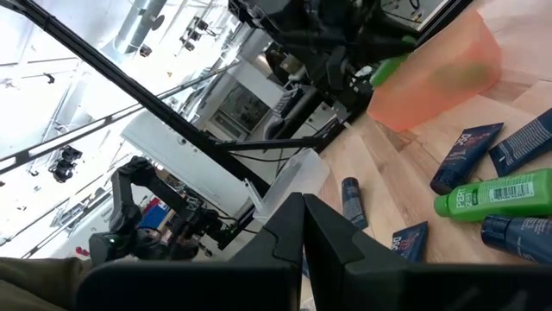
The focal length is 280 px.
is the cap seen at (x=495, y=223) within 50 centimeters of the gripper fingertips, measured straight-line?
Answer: Yes.
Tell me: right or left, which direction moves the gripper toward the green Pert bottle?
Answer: Right.
